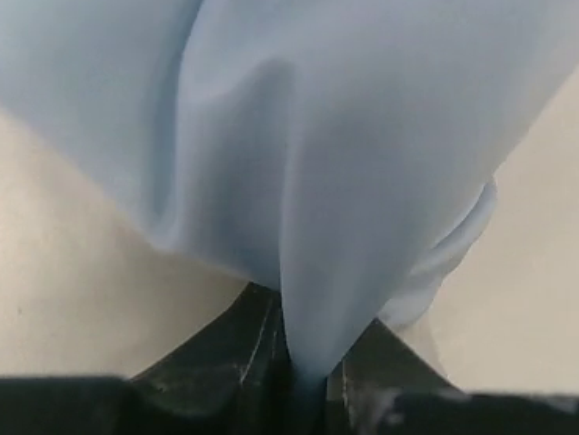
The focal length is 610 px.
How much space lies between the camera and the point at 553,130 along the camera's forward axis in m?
0.308

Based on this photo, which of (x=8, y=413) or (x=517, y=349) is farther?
(x=517, y=349)

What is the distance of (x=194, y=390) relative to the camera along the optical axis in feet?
0.246

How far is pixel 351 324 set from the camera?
0.331 ft

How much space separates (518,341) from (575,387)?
50 mm

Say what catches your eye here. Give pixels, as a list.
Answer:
- pillowcase (360, 58)

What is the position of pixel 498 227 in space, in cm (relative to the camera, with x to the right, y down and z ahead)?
(11.1, 0.5, 31.8)

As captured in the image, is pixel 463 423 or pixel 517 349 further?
pixel 517 349

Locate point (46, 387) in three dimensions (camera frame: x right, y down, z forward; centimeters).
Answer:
(-1.4, 1.0, 3.6)

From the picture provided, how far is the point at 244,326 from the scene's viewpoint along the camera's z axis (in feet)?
0.330

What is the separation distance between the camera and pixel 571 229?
1.063ft

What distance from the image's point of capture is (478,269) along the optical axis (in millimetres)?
324

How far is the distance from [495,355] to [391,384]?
287mm

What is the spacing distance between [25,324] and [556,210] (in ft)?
0.905

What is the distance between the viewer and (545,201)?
1.044ft

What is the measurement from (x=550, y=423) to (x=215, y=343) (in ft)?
0.220

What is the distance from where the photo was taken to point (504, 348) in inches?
13.32
